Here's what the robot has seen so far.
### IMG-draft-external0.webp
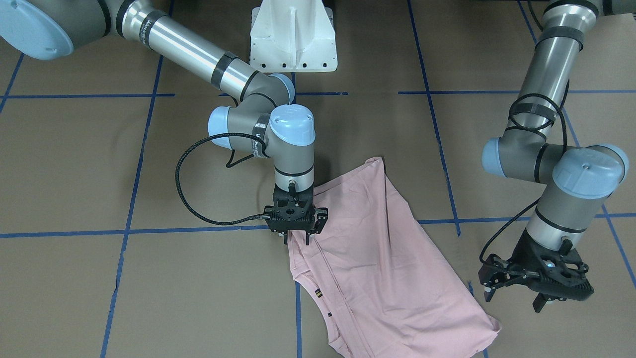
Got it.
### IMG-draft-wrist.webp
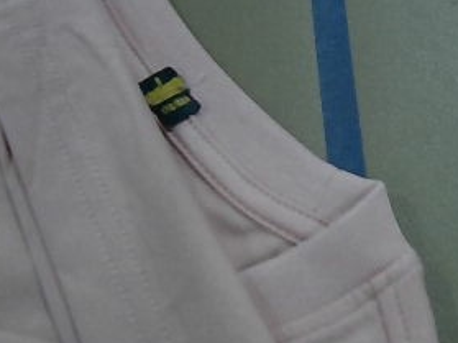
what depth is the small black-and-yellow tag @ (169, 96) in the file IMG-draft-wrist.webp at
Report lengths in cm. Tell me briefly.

21.3 centimeters, roughly.

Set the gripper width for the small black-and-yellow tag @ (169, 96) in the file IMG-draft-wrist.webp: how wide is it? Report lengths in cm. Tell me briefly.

Looks like 1.2 centimeters.

